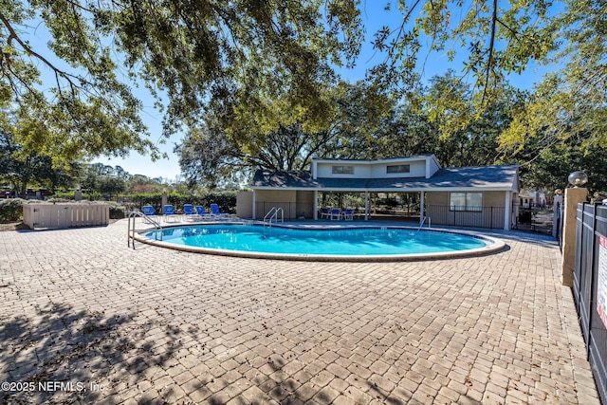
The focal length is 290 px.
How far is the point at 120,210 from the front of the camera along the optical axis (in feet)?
62.3

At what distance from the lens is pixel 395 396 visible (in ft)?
7.96

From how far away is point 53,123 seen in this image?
25.1 feet

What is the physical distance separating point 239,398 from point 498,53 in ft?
19.8

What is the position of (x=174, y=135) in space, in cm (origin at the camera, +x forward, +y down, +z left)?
(724, -170, 327)

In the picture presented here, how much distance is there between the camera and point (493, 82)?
4980 millimetres

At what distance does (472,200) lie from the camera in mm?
17422

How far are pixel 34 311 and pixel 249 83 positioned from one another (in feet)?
18.3

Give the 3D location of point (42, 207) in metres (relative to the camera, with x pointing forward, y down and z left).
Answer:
(13.47, 0.22, 12.29)

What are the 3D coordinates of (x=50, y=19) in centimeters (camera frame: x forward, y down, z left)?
(630, -403, 556)

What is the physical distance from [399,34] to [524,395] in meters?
4.83

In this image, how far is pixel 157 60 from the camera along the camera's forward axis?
19.1ft

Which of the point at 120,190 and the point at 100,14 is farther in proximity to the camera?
the point at 120,190

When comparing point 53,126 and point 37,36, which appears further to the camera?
point 53,126

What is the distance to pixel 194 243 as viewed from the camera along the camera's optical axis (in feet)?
42.6

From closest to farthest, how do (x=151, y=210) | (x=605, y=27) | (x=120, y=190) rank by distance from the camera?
(x=605, y=27), (x=151, y=210), (x=120, y=190)

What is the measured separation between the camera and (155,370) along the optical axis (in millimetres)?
2738

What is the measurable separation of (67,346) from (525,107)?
10.6 meters

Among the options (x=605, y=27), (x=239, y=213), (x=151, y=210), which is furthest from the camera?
(x=239, y=213)

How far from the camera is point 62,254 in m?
7.83

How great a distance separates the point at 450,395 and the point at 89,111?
30.7 feet

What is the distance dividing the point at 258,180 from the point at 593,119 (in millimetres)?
17548

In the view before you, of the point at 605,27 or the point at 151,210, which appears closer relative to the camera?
the point at 605,27
